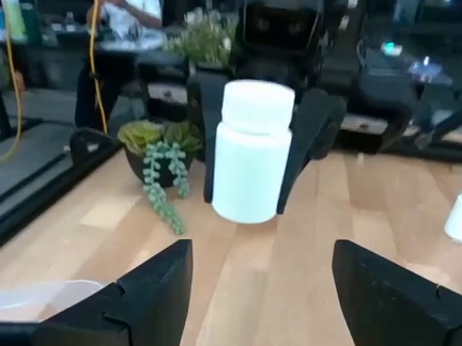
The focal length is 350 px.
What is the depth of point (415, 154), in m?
0.619
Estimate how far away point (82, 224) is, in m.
0.418
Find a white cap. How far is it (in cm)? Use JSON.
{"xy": [257, 100], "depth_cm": 16.7}
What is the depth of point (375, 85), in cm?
22.9
